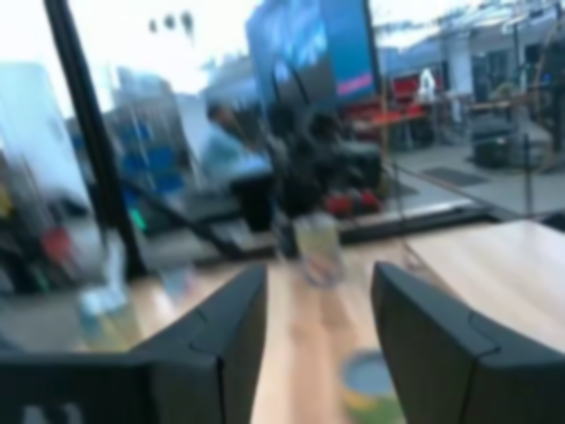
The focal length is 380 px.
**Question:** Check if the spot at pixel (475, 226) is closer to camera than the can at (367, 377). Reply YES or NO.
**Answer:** NO

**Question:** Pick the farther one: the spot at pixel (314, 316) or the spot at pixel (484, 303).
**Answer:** spot at pixel (314, 316)

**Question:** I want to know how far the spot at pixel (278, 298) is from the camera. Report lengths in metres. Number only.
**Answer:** 0.610

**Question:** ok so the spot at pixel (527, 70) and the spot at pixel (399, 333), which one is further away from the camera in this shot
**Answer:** spot at pixel (527, 70)

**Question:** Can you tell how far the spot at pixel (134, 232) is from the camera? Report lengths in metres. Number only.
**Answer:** 0.798

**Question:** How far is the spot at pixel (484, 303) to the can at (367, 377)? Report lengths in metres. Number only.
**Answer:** 0.152

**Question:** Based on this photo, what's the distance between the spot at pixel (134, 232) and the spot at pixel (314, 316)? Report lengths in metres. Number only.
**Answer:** 0.455

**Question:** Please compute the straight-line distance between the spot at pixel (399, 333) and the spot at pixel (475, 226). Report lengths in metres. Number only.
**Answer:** 0.745

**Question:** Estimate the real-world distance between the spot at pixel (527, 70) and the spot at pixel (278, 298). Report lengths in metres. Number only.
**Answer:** 3.837

